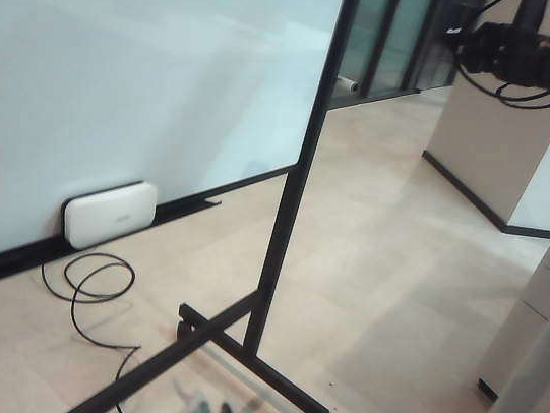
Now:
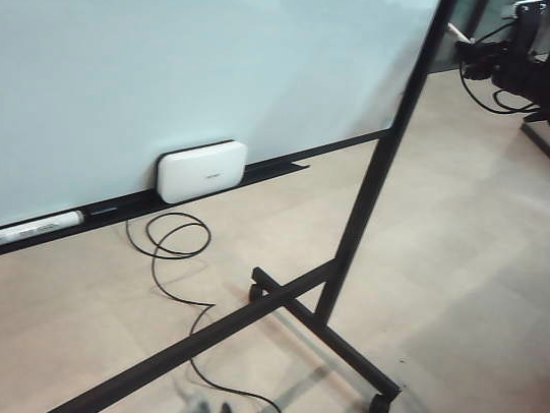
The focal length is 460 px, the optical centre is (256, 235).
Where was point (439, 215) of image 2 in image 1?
[356, 239]
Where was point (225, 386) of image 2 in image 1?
out of view
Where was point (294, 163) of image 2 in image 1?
[206, 200]
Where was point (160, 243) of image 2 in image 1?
[79, 287]
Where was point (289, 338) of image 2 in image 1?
[220, 373]
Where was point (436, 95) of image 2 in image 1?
[345, 127]
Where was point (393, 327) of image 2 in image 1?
[321, 350]
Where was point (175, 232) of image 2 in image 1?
[95, 274]
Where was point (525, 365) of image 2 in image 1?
[442, 375]
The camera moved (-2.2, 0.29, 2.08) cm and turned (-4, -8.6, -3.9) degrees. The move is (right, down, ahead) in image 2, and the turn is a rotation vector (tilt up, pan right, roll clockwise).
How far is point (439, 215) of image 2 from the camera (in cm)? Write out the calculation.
In image 1: (356, 239)
Lens distortion: small
Corrected for the turn = (356, 239) rotated by (4, 8.6, 3.9) degrees = (432, 216)
Shift in x = 432 − 439 = -7 px, too small to triangulate
Depth by eye ≈ 205.6 cm
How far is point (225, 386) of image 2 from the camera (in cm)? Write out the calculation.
In image 1: out of view, so can't triangulate
Depth by eye ≈ 116.4 cm
